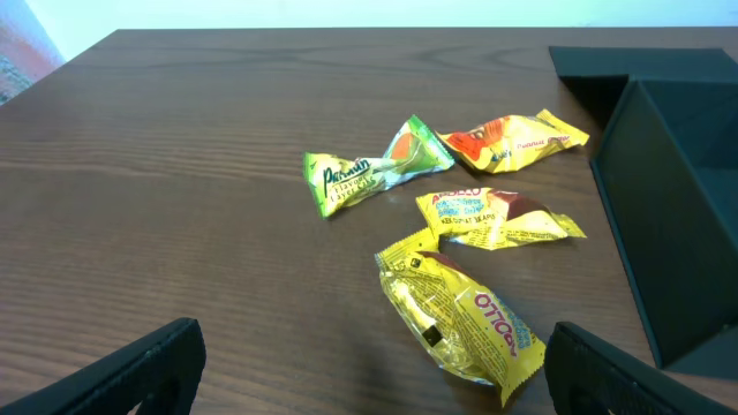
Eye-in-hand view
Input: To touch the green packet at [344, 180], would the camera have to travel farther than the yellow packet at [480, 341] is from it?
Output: yes
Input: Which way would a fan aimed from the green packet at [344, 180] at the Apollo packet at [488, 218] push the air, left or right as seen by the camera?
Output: right
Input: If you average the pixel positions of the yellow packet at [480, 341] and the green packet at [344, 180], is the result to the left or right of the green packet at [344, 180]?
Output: right
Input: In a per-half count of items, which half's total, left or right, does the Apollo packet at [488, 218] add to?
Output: right
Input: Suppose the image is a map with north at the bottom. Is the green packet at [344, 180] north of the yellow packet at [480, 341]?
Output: no
